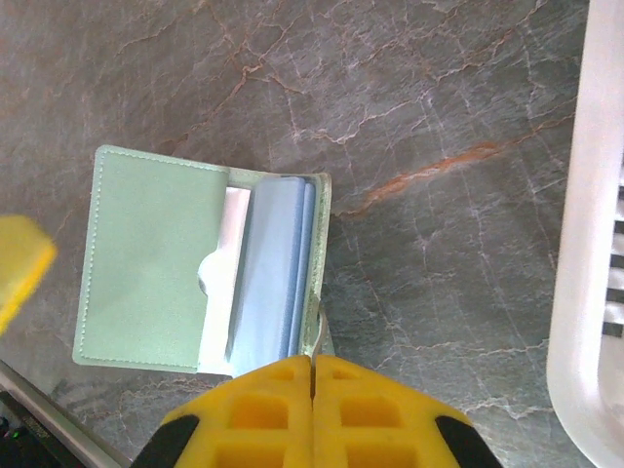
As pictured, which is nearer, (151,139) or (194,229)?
(194,229)

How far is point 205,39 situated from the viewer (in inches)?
8.74

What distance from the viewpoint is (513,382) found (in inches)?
4.78

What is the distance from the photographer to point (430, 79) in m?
0.142

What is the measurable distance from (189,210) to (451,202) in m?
0.116

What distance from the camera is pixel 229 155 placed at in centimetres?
20.5

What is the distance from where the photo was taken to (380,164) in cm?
15.3

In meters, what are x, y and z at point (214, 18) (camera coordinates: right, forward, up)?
(-0.059, 0.219, 0.123)

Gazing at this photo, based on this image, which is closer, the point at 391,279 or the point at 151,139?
the point at 391,279

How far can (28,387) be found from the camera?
1.152 ft

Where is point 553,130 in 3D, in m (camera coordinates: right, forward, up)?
(0.074, 0.118, 0.032)

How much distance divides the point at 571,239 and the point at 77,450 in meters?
0.355

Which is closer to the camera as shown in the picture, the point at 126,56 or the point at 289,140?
the point at 289,140

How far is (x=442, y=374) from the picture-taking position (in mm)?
135

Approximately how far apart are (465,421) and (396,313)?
83mm

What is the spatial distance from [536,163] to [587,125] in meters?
0.043

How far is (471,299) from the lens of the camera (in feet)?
0.427

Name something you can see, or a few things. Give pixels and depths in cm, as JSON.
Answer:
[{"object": "open card holder", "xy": [146, 263], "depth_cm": 17.7}]
